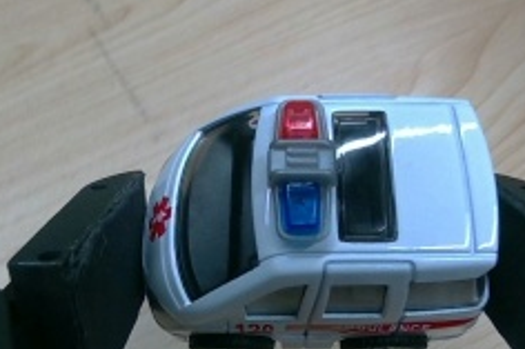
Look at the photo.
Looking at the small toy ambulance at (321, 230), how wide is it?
Around 0.065 m
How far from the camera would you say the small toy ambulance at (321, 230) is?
Around 0.081 m
